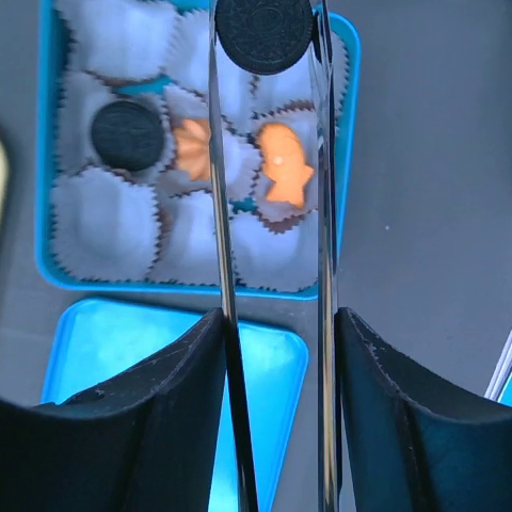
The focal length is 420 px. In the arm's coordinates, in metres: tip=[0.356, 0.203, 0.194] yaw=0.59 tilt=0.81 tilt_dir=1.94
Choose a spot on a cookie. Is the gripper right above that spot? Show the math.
Cookie: at (264, 34)
Where the gripper would land: (237, 268)
Offset right in the image ≈ -0.009 m, after correcting for the viewing angle (in raw pixels, the point is right of the landing spot)
Offset up in the image ≈ 0.091 m
Image right, in the arm's axes = (cos(yaw), sin(yaw)) = (cos(0.59), sin(0.59)) = (0.831, 0.556)
Image up, in the arm's axes = (-sin(yaw), cos(yaw)) = (-0.556, 0.831)
Move = offset right * image right + offset up * image up = -0.009 * (0.831, 0.556) + 0.091 * (-0.556, 0.831) = (-0.058, 0.071) m
Goal = tip + move = (0.356, 0.203) + (-0.058, 0.071) = (0.298, 0.274) m
Length of the move = sqrt((-0.058)^2 + 0.071^2) = 0.092 m
Lined up (within 0.02 m)? 0.092 >= 0.02, so no
